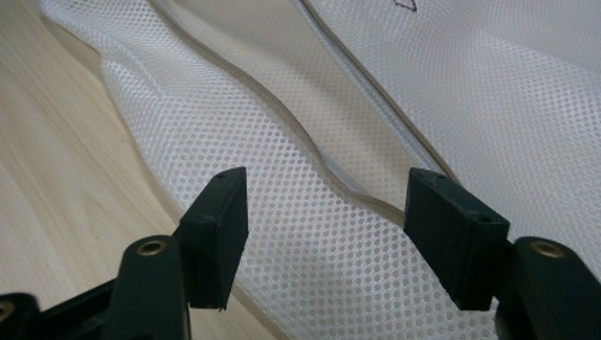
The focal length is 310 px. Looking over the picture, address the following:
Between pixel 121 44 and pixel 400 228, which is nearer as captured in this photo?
pixel 400 228

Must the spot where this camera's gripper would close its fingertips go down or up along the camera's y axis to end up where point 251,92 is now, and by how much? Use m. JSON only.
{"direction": "up", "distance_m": 0.053}

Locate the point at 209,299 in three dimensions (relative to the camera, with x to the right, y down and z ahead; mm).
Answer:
(-22, 31, 73)

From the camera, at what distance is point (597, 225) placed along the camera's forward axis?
0.157 meters

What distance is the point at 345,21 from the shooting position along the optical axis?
0.154 metres

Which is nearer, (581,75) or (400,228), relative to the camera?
(400,228)

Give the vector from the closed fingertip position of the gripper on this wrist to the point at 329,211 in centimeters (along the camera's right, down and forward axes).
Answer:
(0.6, 1.5, 4.3)

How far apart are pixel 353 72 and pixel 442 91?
9.4 centimetres

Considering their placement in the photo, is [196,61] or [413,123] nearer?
[413,123]

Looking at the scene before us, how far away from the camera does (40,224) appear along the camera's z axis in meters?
0.149

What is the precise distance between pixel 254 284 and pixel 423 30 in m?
0.178

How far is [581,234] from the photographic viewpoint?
0.154m

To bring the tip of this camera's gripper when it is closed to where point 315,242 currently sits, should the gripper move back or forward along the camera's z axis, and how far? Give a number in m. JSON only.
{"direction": "forward", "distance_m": 0.036}

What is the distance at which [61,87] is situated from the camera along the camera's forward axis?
19.5 cm

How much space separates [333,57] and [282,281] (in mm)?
104

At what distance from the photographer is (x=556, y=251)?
0.064 m

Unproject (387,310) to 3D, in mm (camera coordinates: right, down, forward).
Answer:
(38, 62, 133)

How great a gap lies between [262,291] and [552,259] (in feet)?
0.353

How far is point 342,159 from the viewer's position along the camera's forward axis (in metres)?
0.172

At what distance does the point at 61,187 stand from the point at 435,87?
0.224 m

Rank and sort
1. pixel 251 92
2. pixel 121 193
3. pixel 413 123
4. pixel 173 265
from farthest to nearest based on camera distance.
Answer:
pixel 251 92
pixel 121 193
pixel 413 123
pixel 173 265

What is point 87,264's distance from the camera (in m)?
0.141

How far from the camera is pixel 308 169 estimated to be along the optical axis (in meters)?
0.166

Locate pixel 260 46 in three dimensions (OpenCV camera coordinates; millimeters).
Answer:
(-29, -88, 220)

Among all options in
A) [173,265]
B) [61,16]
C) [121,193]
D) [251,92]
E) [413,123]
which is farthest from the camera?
[61,16]

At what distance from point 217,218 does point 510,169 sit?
173 mm

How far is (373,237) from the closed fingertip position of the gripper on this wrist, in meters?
0.052
